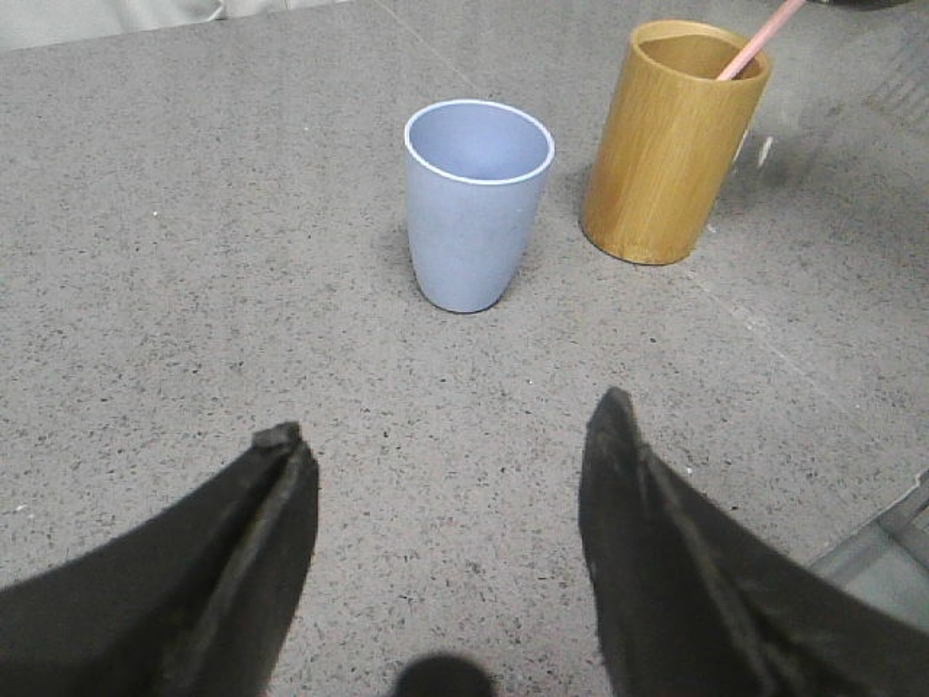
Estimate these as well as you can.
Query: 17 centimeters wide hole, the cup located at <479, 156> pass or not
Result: Yes
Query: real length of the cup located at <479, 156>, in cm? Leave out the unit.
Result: 11.9
